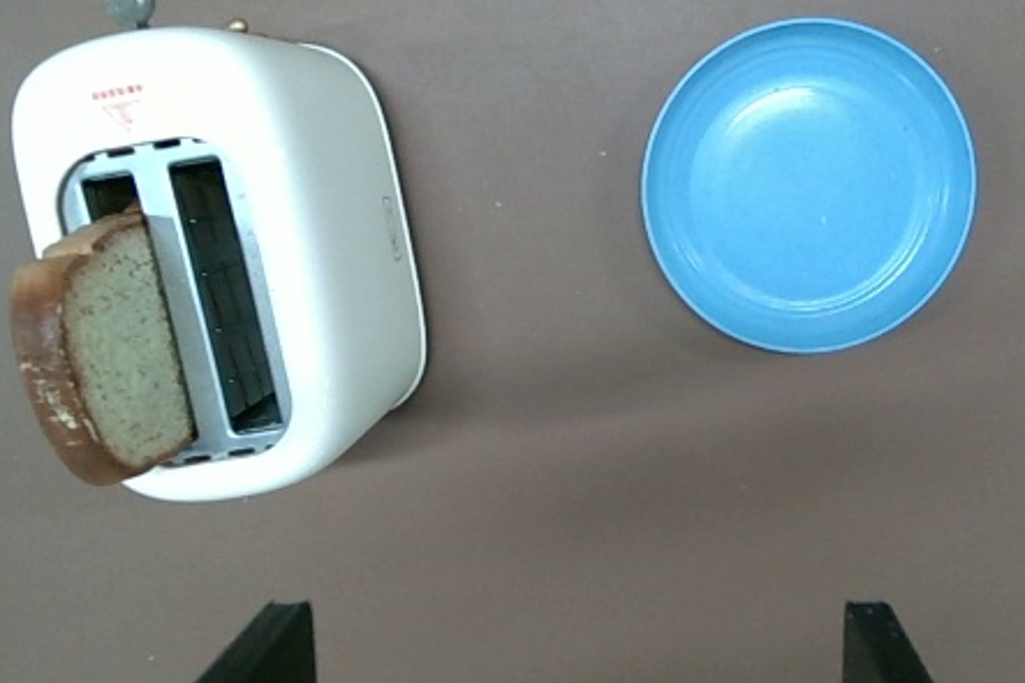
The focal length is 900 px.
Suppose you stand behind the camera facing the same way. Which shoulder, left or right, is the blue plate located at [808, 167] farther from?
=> Left
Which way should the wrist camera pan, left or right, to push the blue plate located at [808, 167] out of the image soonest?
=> Left
